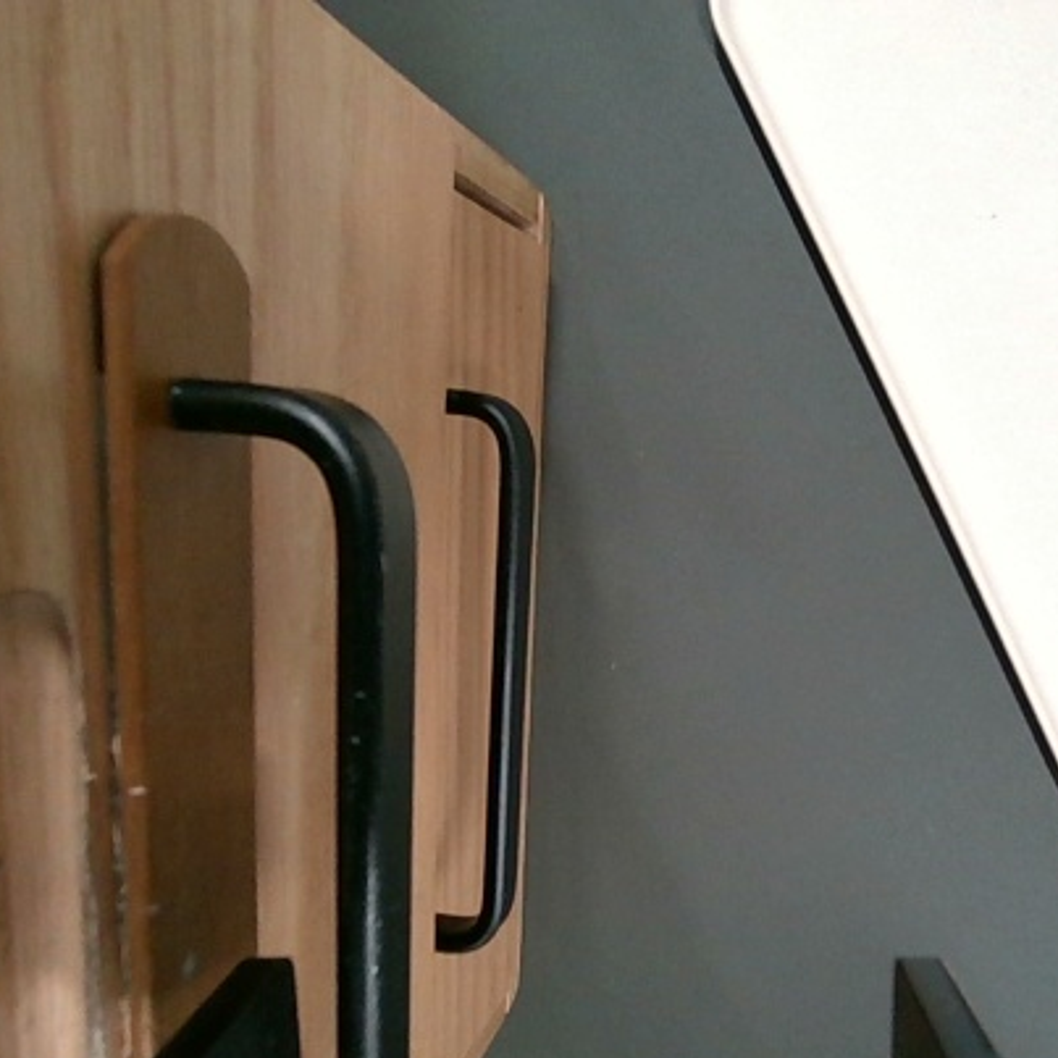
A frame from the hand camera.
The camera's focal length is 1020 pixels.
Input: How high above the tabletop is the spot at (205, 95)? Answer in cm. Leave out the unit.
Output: 24.2
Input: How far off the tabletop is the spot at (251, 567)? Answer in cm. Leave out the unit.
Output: 24.3
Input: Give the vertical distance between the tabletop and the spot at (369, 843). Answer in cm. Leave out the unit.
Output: 27.2
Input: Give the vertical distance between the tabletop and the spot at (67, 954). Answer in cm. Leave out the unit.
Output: 28.9
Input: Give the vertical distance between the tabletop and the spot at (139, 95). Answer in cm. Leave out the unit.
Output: 26.0
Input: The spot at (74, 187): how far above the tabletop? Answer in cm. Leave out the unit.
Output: 27.6
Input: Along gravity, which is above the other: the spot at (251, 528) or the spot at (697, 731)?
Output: spot at (251, 528)
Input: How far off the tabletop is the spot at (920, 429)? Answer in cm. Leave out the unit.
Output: 0.0
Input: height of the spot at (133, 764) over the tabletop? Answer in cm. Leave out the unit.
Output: 27.8
